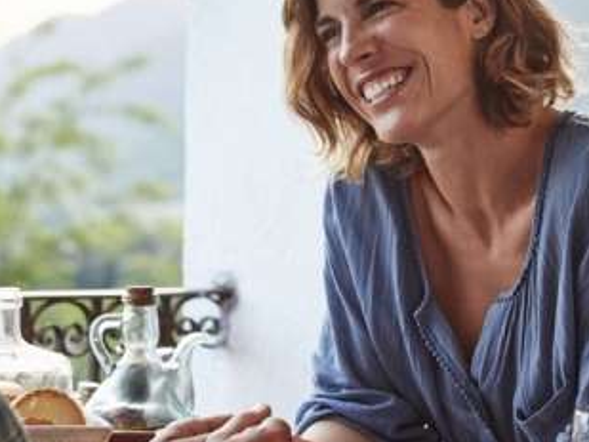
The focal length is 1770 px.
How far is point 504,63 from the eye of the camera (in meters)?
2.36

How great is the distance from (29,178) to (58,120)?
0.55 m

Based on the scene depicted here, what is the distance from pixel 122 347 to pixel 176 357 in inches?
2.8

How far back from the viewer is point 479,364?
2.22m

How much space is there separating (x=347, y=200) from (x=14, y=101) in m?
12.8

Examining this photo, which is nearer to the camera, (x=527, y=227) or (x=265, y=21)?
(x=527, y=227)

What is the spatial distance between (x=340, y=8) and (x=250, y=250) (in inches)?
100

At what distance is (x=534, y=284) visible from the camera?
7.12 feet

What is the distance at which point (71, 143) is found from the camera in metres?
15.3

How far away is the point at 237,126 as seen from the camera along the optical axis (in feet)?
15.9

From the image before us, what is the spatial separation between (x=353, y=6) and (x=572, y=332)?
541 millimetres

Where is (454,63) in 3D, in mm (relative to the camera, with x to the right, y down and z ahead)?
(212, -208, 2342)

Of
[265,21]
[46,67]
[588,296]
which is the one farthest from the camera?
[46,67]

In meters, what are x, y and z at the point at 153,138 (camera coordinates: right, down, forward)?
(-1.28, -0.76, 16.07)

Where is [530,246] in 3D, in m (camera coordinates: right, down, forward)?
(0.29, 0.03, 2.19)

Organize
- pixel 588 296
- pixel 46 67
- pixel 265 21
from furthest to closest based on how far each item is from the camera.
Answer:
pixel 46 67
pixel 265 21
pixel 588 296

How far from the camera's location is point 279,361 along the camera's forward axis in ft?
16.0

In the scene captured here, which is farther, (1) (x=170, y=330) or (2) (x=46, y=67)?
(2) (x=46, y=67)

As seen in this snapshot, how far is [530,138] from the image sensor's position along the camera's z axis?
2.33 meters

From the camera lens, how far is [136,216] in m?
15.7

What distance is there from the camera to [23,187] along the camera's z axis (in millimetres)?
15050

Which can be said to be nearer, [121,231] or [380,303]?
[380,303]

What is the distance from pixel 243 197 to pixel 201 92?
32cm
